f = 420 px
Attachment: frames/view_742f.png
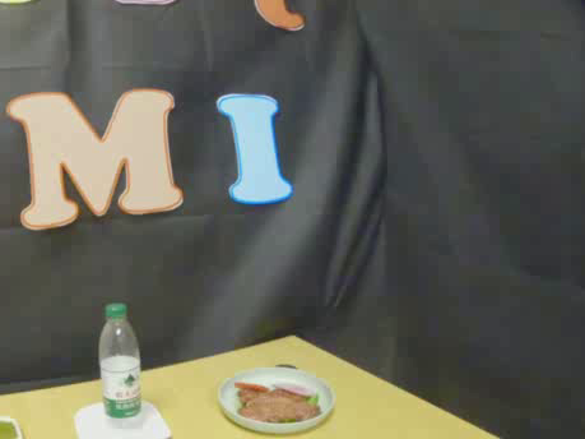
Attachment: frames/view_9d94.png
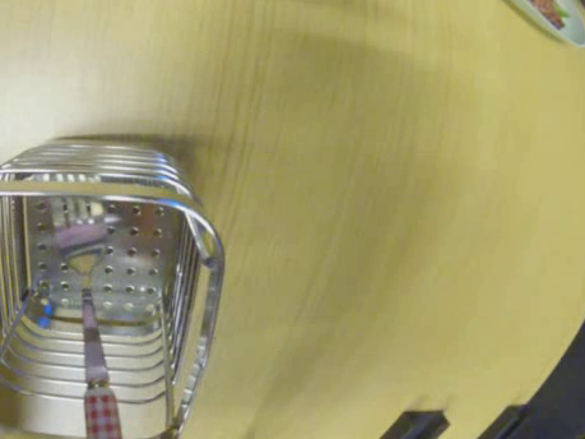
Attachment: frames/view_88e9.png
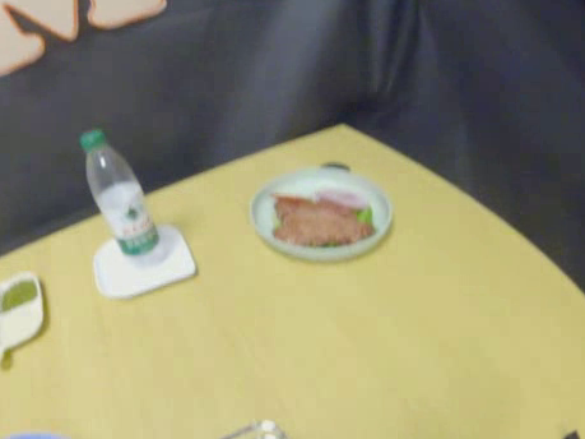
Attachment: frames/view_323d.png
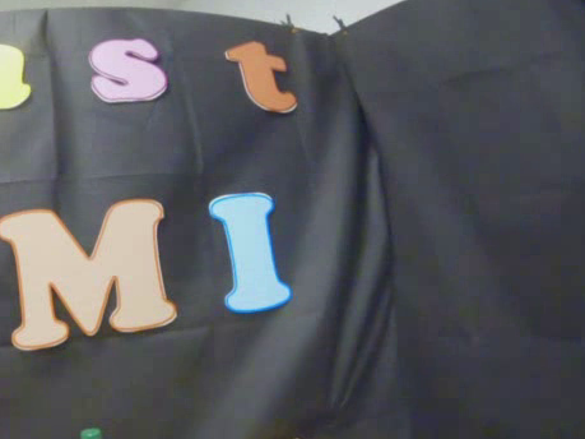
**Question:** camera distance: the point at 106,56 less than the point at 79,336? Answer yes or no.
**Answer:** No

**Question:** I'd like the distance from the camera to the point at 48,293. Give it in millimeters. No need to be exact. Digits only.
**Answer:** 707

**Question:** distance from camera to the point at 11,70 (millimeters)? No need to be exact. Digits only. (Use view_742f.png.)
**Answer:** 676

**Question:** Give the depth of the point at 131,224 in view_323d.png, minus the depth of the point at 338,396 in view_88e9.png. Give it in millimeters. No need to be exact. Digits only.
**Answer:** 476

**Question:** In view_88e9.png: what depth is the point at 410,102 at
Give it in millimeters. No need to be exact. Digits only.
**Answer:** 993

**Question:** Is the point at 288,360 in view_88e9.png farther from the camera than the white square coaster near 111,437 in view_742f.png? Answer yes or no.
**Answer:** No

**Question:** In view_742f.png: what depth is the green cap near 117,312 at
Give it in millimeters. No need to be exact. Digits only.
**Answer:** 532

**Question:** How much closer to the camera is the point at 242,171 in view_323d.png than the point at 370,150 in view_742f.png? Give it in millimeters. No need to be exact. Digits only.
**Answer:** 172

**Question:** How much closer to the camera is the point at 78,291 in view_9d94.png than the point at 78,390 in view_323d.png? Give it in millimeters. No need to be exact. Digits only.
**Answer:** 498

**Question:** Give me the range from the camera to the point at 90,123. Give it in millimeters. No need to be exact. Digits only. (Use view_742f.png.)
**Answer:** 775

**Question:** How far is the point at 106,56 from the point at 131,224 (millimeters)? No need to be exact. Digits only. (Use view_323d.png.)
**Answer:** 531

